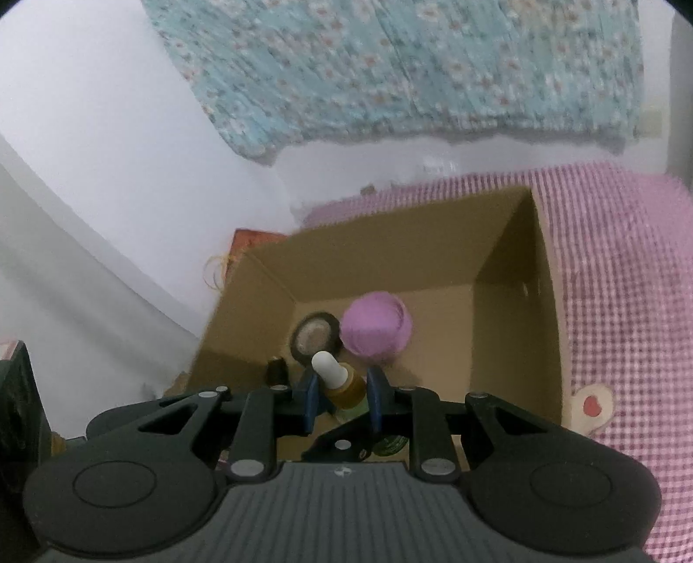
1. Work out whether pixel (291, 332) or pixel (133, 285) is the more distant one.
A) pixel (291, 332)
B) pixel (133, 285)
B) pixel (133, 285)
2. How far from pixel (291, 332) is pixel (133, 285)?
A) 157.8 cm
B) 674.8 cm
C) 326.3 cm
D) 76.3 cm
D) 76.3 cm
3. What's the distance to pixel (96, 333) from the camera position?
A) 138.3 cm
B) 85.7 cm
B) 85.7 cm
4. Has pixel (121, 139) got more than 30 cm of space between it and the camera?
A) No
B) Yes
B) Yes
